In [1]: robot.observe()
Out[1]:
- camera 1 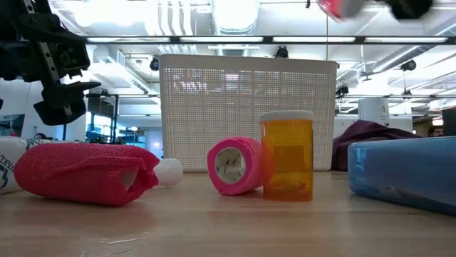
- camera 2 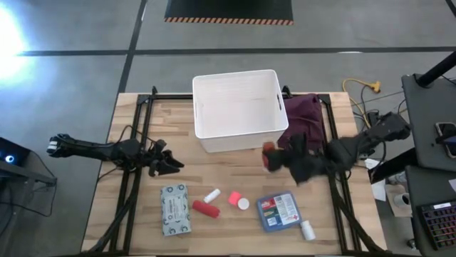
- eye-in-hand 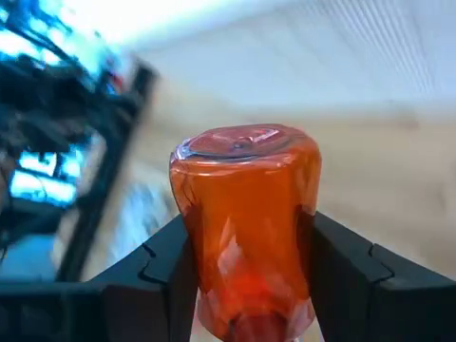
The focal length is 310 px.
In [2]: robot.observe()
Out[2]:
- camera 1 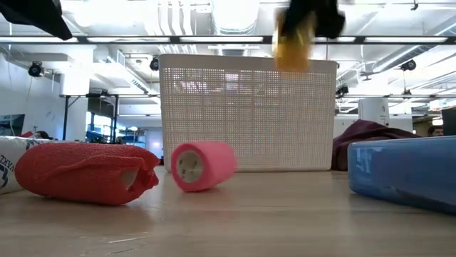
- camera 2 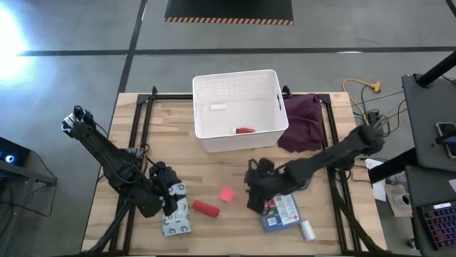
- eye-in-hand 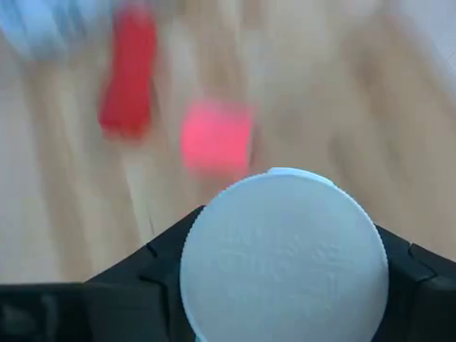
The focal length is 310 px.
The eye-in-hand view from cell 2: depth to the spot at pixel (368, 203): 246 mm.
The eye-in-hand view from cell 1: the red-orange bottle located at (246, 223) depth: 81 mm.
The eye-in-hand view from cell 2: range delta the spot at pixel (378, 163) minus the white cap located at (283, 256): 188 mm.
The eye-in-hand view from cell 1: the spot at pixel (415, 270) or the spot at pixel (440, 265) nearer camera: The spot at pixel (415, 270).
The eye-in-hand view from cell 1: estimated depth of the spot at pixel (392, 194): 307 mm.
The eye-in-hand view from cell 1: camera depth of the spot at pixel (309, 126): 388 mm.
